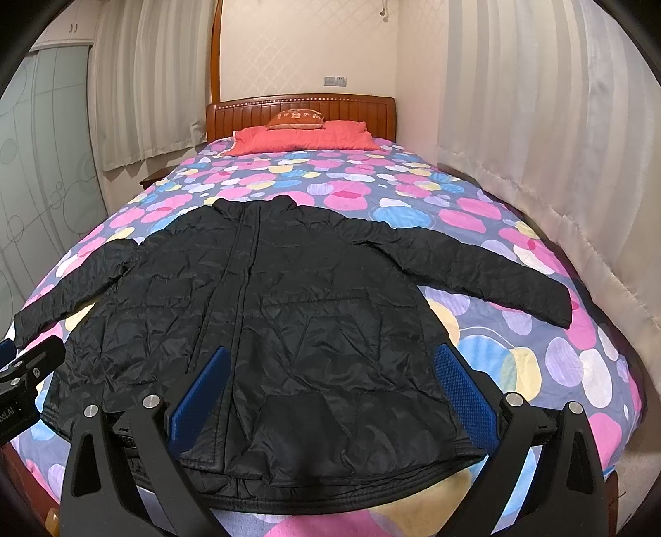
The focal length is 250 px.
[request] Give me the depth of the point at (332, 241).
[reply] 45.9 cm
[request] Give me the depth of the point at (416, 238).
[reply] 43.6 cm
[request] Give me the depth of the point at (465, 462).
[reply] 16.3 cm
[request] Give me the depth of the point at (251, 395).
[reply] 21.5 cm
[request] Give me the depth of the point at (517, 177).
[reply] 57.8 cm
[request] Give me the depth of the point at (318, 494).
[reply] 14.7 cm
